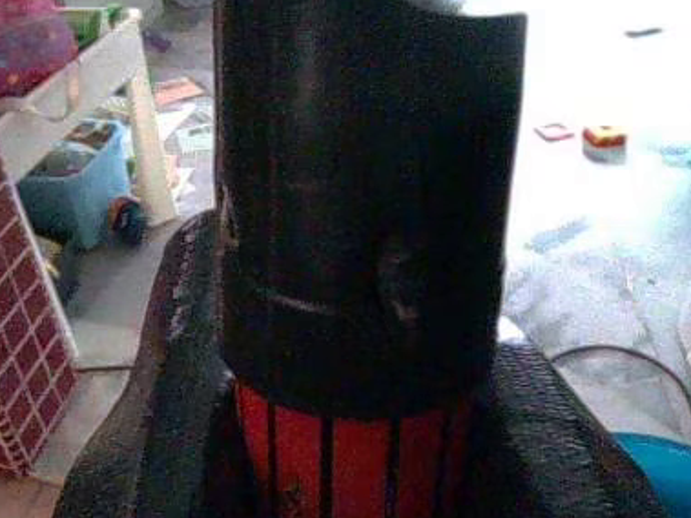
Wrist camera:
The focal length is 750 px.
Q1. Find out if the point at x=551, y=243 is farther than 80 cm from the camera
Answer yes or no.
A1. yes

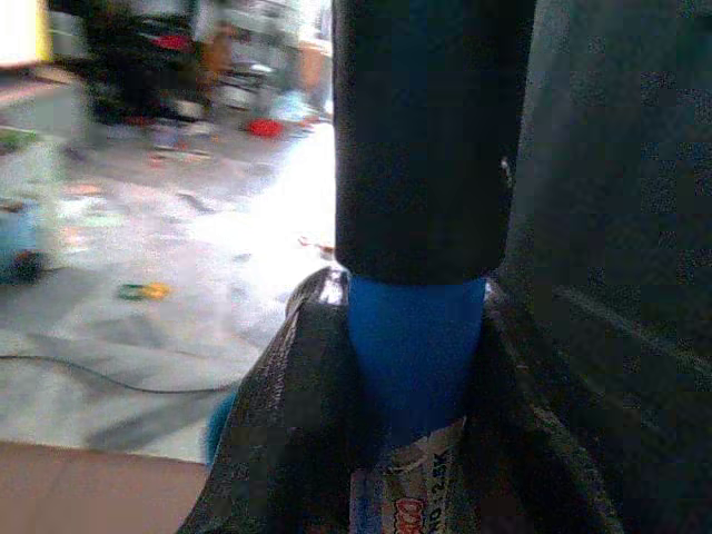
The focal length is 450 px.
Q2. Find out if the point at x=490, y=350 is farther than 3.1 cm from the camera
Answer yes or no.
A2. yes

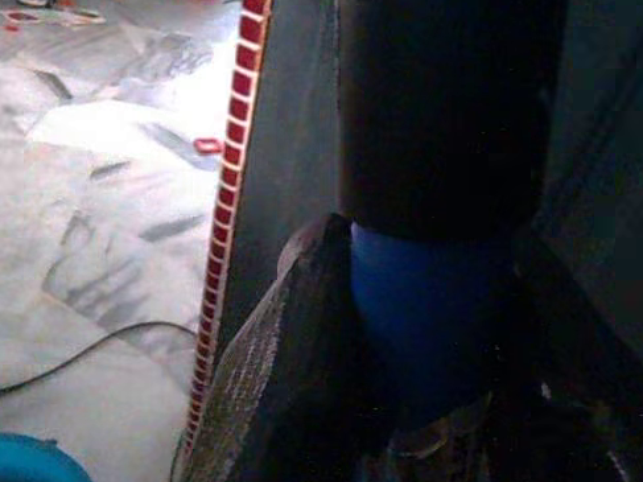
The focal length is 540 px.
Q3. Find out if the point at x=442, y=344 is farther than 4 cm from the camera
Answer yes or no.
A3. yes

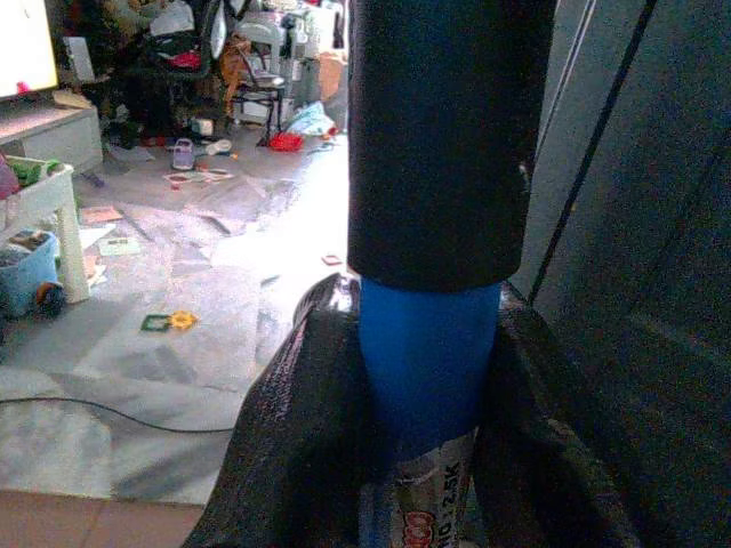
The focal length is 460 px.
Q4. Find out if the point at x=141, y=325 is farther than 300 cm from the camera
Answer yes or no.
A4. no

